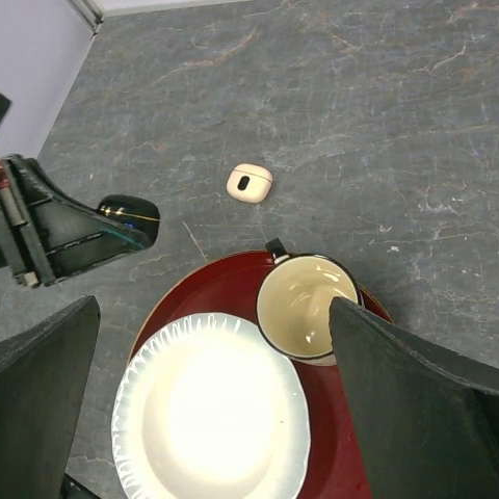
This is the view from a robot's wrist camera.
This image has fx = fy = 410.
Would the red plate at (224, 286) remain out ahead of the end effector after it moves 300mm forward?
no
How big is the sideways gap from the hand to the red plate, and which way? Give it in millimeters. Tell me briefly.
About 10mm right, I think.
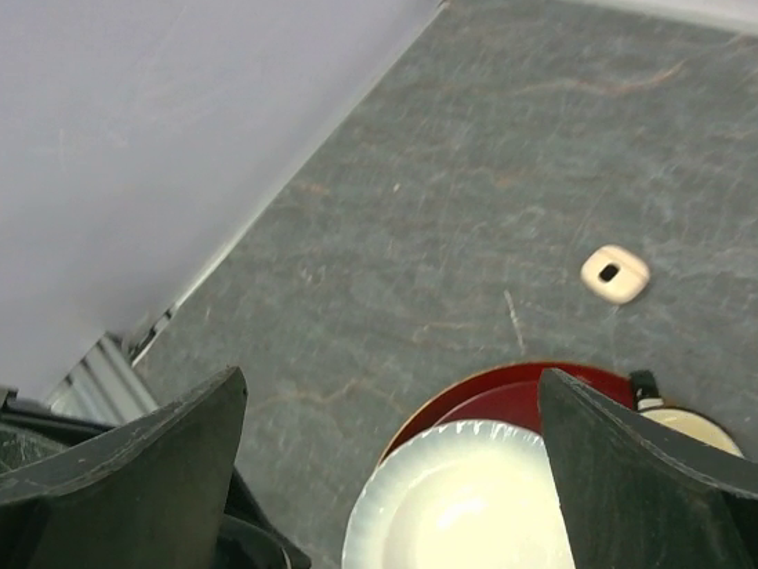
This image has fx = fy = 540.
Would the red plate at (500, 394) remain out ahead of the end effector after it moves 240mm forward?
no
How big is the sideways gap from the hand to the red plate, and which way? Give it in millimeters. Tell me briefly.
About 94mm right, I think.
